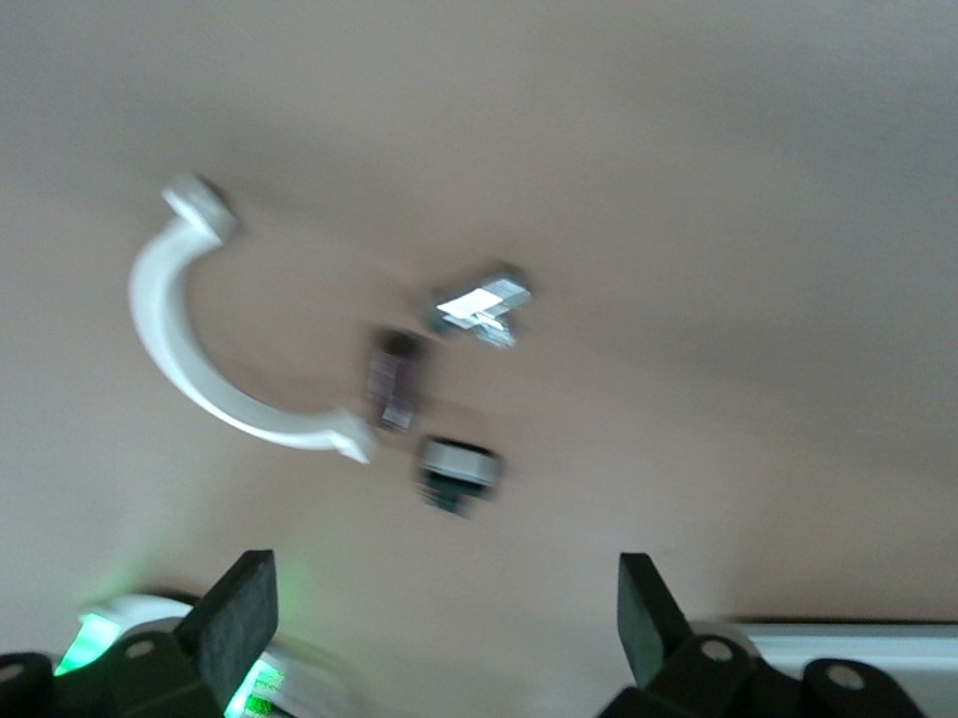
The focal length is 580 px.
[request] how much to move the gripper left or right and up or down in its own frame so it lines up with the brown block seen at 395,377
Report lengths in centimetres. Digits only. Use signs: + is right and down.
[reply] (-4.4, -3.8)
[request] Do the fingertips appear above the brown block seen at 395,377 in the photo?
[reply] no
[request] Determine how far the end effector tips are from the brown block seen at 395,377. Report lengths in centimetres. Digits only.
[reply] 20.5
